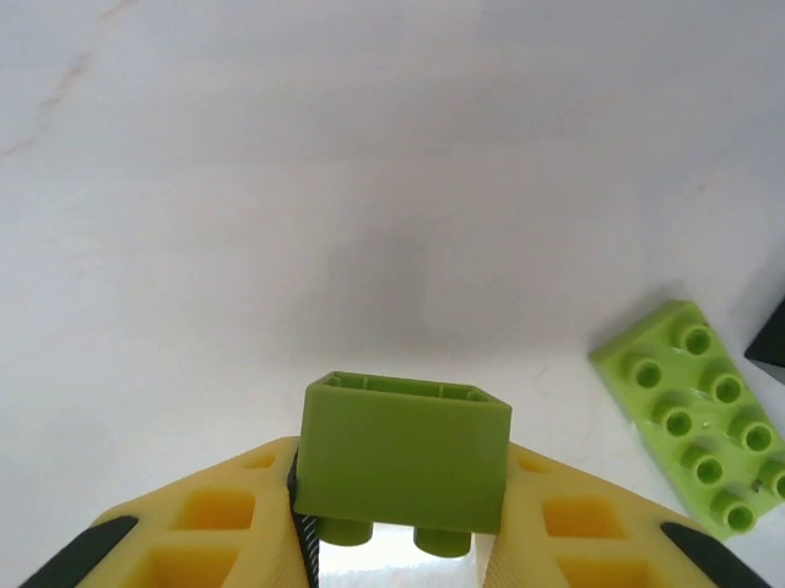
[request] Turned a quarter turn clockwise, would the lime green lego brick located at (x=402, y=456) sit above the flat lime brick located at (x=693, y=410) in the picture? Answer in JSON.
[reply] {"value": "yes"}
[request] Under the rule 'ignore the lime green lego brick located at (x=402, y=456) unless it is the farther of it and the flat lime brick located at (x=693, y=410) from the lens', is the lime green lego brick located at (x=402, y=456) ignored? Answer in JSON.
[reply] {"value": "yes"}
[request] For someone facing the camera, would it be right to tell them the lime green lego brick located at (x=402, y=456) is on their left compared to the flat lime brick located at (x=693, y=410)? Answer in JSON.
[reply] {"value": "no"}
